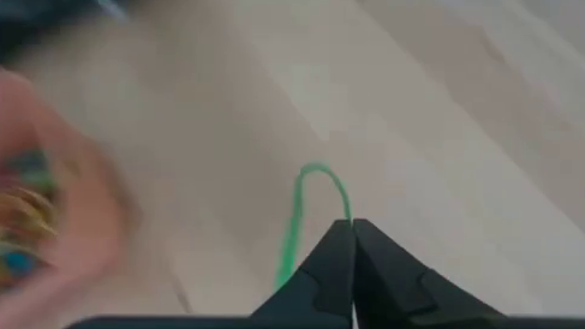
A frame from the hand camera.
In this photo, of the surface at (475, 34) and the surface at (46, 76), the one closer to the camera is the surface at (475, 34).
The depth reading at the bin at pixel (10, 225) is 27.3cm.
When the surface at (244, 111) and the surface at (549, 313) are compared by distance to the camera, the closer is the surface at (549, 313).
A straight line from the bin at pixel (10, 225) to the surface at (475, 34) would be 36.0cm long.
